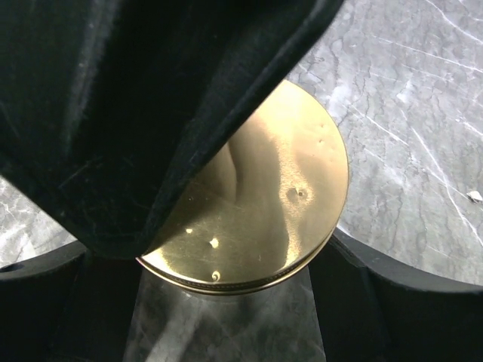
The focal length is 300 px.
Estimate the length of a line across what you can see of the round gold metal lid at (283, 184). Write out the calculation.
Physical size ~ 7.1 cm
Endpoints: (188, 289), (336, 127)
Apparent size = sqrt((336 - 188)**2 + (289 - 127)**2) = 219 px
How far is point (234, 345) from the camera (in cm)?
13.1
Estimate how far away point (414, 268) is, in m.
0.082
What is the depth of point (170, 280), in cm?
8.4
